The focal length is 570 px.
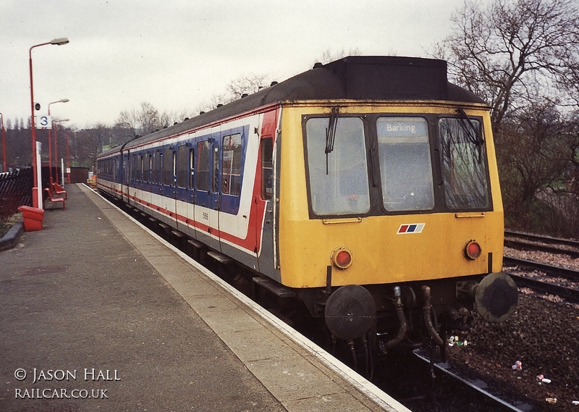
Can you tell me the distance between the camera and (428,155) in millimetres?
5910

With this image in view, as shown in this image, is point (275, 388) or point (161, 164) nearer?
point (275, 388)

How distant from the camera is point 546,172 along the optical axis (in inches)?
784

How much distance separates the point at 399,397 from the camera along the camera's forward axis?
5.96 meters

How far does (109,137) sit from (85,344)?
78.8 m

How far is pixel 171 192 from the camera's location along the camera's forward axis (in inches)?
495

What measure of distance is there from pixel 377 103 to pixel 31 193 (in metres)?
21.1

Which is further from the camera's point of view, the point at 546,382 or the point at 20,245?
the point at 20,245

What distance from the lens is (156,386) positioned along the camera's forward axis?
14.5 ft

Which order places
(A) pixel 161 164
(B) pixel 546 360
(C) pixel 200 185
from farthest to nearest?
1. (A) pixel 161 164
2. (C) pixel 200 185
3. (B) pixel 546 360

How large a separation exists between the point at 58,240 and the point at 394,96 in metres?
10.4

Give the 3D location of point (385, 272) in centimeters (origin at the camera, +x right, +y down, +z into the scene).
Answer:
(97, 67, 571)

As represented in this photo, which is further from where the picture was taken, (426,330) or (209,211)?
(209,211)

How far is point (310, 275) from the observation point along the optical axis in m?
5.52

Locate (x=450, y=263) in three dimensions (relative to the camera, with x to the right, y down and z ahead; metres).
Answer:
(1.68, 0.60, 5.92)

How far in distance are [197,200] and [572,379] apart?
639cm

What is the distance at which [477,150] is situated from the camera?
20.2 ft

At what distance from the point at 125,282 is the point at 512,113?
59.1 ft

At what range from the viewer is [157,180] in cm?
1472

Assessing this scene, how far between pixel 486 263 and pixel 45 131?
52662mm

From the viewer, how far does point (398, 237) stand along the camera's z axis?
5746mm

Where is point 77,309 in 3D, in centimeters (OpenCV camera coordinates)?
(-259, 126, 692)

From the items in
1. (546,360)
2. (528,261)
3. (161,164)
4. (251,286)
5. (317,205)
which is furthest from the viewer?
(161,164)
